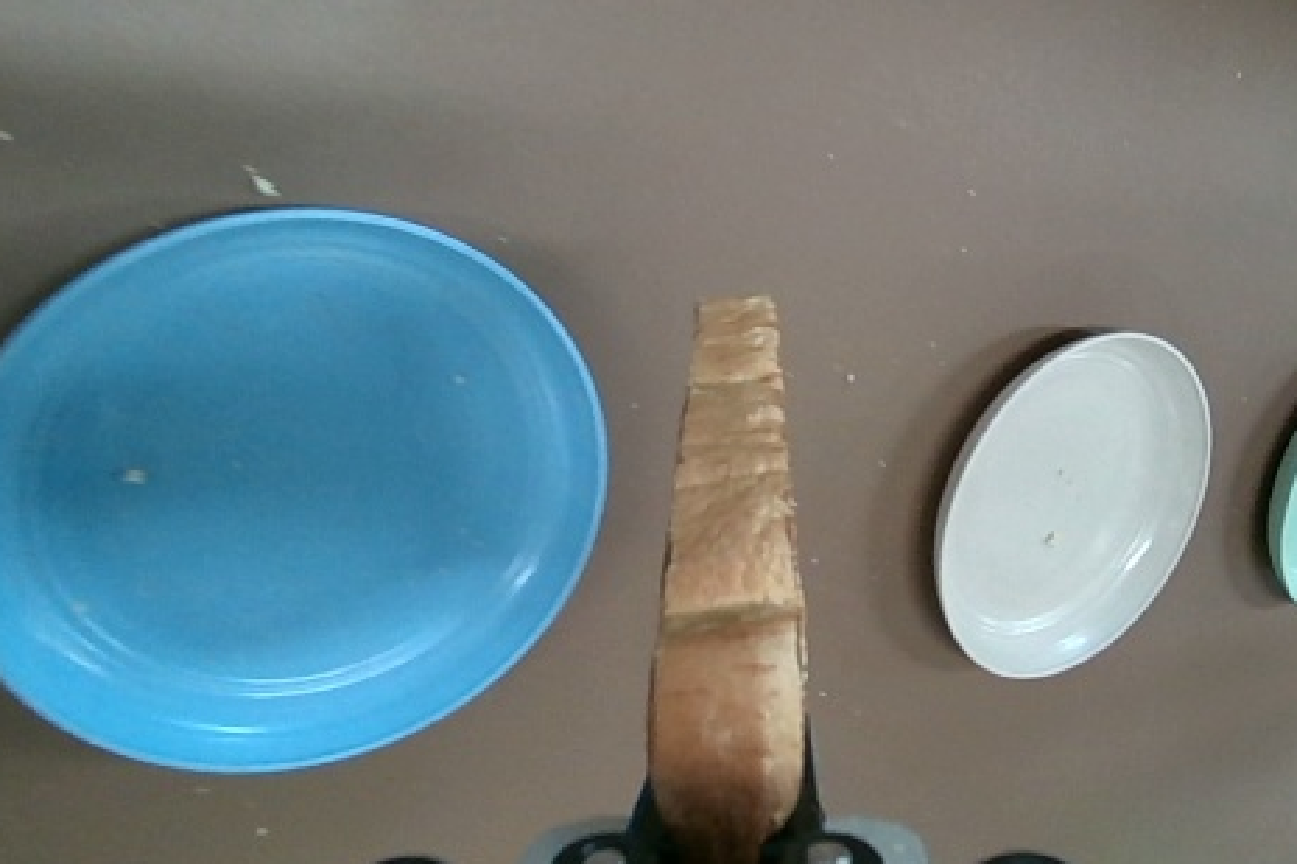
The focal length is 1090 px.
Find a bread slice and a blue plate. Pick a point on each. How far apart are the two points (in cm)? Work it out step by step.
Bread slice: at (725, 717), depth ~ 12.1 cm
Blue plate: at (272, 479), depth ~ 36.1 cm
Offset across the image ~ 17.0 cm
Depth offset = 36.1 - 12.1 = 24.0 cm
Total distance = sqrt(offset across the image**2 + depth offset**2) = sqrt(17.0**2 + 24.0**2) = 29.4 cm
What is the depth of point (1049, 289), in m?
0.54
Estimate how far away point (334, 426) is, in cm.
36.7
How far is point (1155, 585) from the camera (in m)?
0.63
